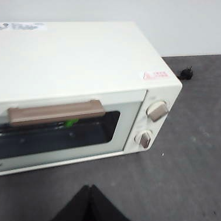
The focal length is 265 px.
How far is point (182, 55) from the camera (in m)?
0.897
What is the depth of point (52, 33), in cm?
46.8
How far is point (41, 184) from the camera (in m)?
0.507
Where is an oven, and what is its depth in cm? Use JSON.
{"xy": [44, 58], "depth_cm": 41.5}
